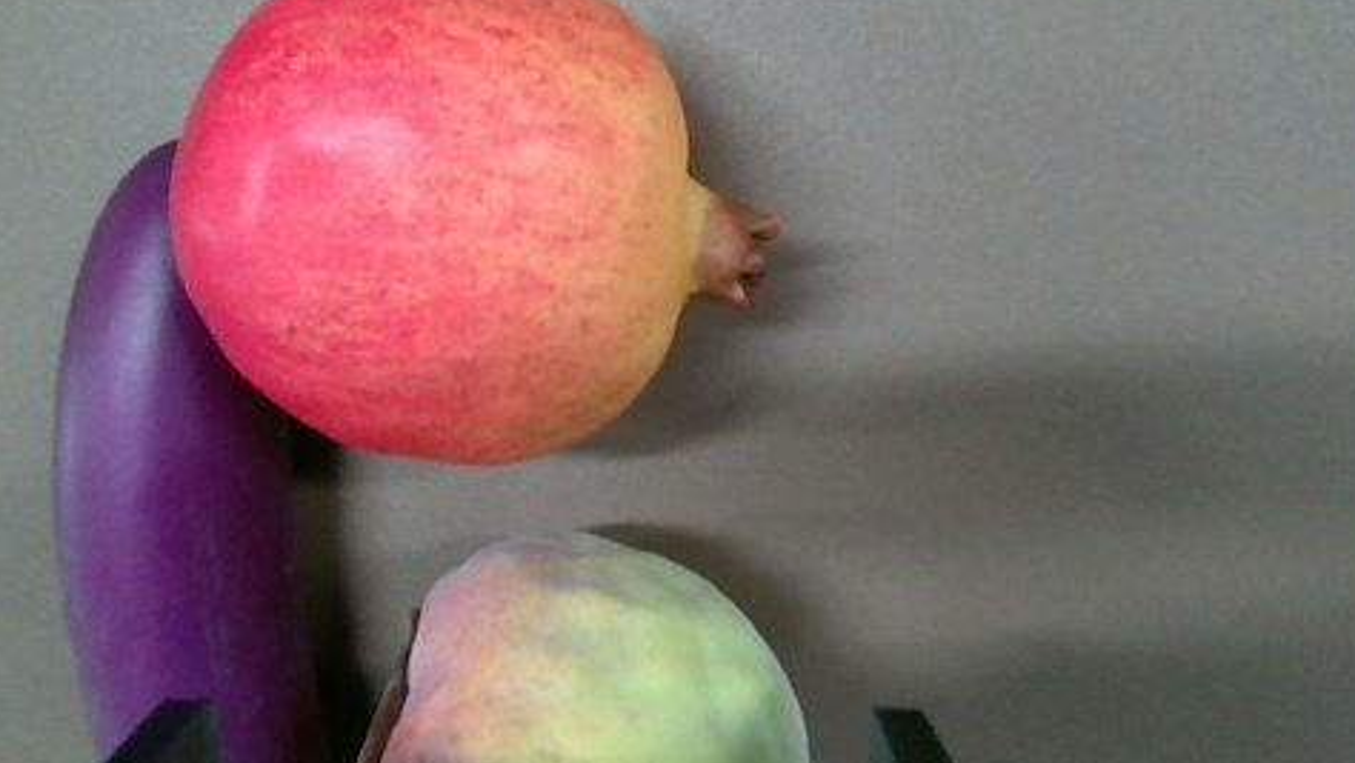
Side to side, the width of the red fruit is about 2.9 inches.
The distance of the purple eggplant at (175,498) from the red fruit at (444,198) is about 3.1 inches.
Of the two, the red fruit and the purple eggplant, the farther is the purple eggplant.
